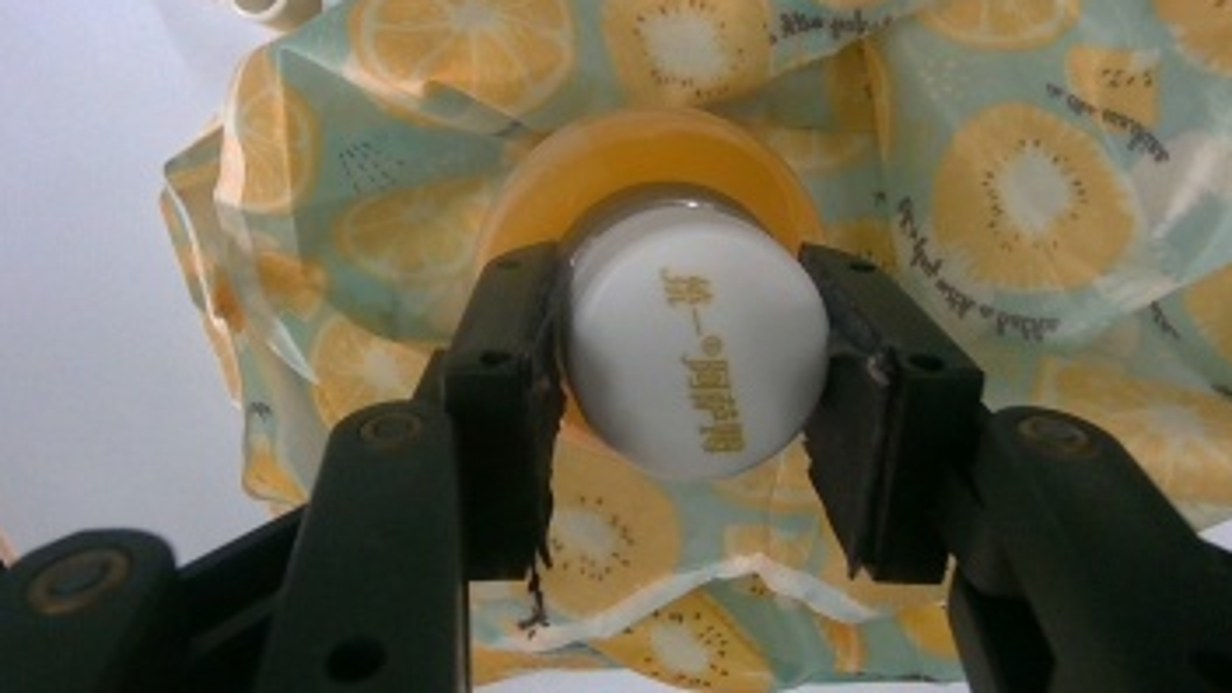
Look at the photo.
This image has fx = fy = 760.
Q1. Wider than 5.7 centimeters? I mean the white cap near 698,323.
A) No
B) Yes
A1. A

